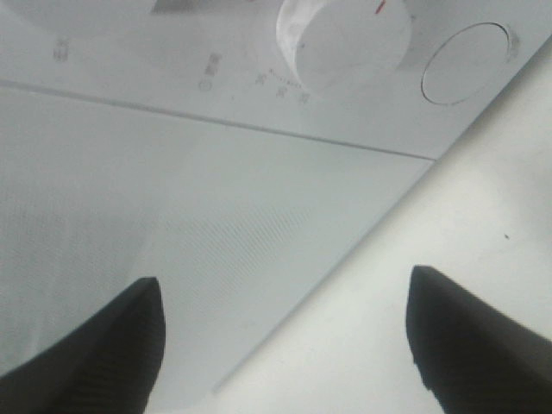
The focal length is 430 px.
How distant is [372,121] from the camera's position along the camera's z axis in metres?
0.173

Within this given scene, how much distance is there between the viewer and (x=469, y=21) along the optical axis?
147 millimetres

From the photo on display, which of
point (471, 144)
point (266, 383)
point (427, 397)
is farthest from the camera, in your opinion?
point (266, 383)

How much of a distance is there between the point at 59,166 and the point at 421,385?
13.6 centimetres

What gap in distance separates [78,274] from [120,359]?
0.118 m

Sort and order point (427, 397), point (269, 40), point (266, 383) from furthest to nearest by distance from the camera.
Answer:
point (266, 383), point (269, 40), point (427, 397)

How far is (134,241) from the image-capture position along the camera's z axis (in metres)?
0.198

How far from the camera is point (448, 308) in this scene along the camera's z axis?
10.1 centimetres

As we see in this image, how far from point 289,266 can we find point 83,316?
0.172m

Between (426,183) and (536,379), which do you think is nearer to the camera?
(536,379)

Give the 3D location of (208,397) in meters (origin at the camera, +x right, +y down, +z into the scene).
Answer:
(-0.060, 0.181, 0.382)

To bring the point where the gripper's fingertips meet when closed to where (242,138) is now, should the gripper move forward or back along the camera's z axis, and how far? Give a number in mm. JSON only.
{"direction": "forward", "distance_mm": 45}

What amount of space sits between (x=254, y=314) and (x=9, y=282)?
149mm

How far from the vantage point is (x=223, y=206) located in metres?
0.195

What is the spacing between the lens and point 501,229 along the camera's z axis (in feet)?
0.632

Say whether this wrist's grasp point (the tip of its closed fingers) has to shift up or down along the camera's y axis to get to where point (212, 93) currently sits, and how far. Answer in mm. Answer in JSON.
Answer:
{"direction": "up", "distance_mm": 64}

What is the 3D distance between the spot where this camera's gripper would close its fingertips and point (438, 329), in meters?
0.043

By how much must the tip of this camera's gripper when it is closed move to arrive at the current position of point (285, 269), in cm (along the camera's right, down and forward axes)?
(0.5, 1.5, 13.3)

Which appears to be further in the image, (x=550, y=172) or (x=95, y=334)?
(x=550, y=172)

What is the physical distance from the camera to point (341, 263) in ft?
0.890

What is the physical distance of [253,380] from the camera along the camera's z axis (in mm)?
332

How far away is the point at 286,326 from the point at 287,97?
200 millimetres

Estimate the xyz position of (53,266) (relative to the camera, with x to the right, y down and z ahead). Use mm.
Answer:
(-98, 33, 192)

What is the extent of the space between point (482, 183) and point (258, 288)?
0.452ft

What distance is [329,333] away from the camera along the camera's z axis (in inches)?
10.57

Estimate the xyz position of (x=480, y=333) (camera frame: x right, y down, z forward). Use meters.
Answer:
(0.042, 0.029, 0.090)

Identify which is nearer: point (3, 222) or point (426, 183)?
point (3, 222)
